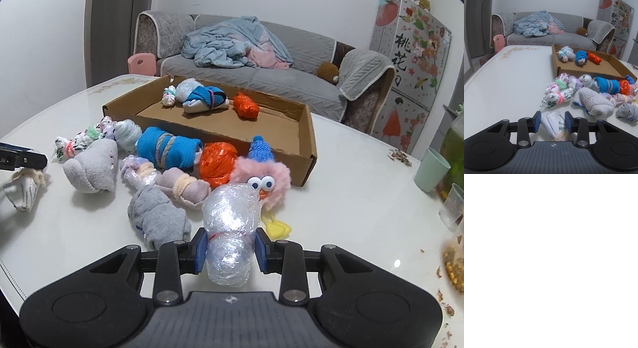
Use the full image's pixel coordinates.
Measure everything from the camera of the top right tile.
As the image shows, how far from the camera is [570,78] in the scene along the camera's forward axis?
9.73 inches

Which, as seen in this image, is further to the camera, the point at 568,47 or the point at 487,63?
the point at 568,47

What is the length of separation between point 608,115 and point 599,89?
0.090 metres

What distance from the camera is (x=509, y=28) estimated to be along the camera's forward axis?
110.4 cm

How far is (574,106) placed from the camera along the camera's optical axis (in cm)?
22.5

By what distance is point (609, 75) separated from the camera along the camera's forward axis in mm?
266

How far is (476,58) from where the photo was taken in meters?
1.553

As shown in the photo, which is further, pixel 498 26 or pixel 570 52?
pixel 498 26

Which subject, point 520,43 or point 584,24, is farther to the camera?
point 584,24

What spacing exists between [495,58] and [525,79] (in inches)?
9.24

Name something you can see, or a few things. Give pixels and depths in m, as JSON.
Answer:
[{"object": "blue yarn-wrapped roll", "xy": [607, 85], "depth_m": 0.238}, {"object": "counter", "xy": [500, 83], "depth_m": 0.266}, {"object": "white ribbed sock roll", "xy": [552, 124], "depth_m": 0.119}]

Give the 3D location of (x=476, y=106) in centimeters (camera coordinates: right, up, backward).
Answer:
(-18.4, -4.5, -19.3)

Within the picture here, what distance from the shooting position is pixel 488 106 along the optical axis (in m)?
0.199

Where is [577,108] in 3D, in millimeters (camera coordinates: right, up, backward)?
(59, -49, -220)

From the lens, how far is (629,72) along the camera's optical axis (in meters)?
0.322

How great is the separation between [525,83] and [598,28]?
4.284 ft

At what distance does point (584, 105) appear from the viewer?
211 millimetres

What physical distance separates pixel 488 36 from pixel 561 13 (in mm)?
1372
